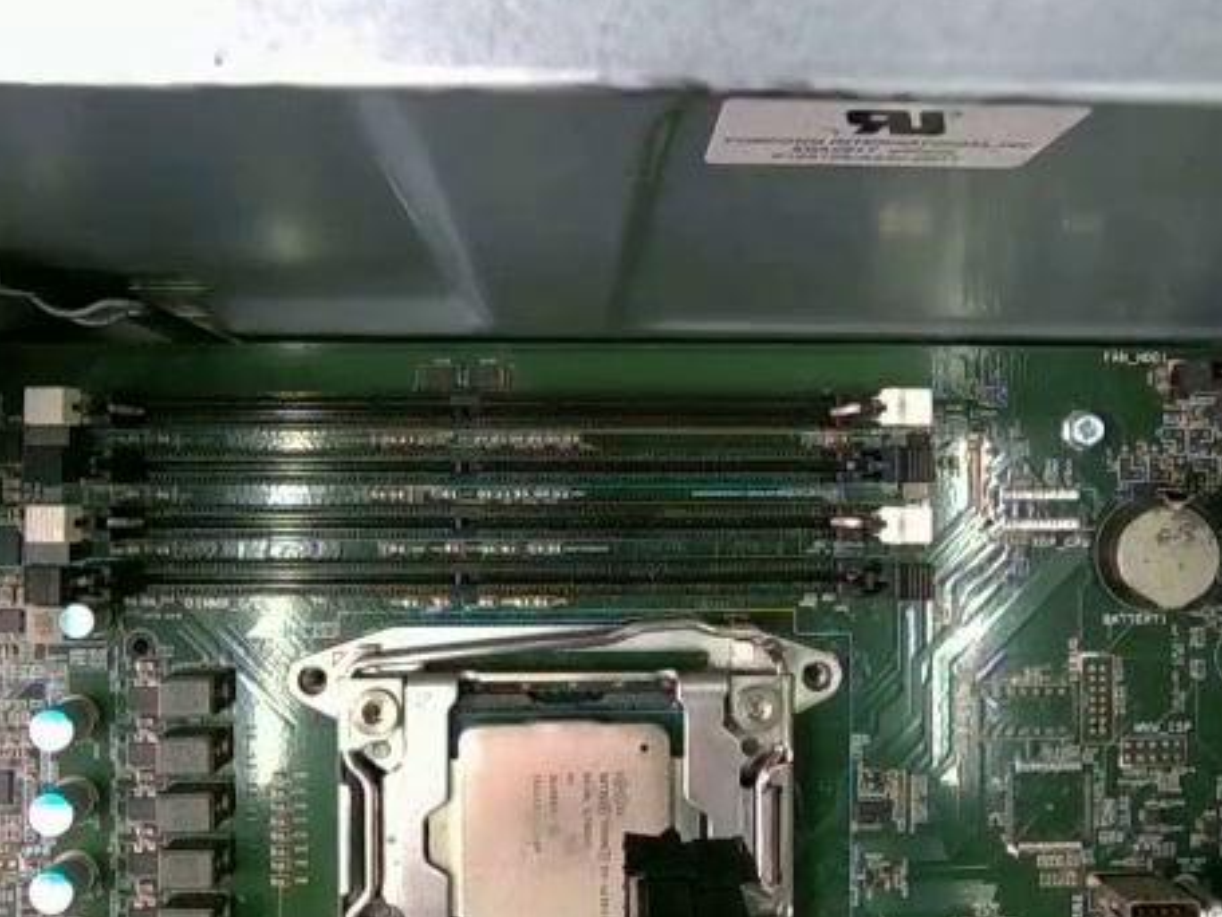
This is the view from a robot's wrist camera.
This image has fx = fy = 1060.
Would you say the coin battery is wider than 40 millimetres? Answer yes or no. no
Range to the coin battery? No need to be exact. 198 millimetres
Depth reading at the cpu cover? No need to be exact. 195 millimetres
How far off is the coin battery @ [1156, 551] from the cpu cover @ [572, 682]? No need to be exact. 112 millimetres
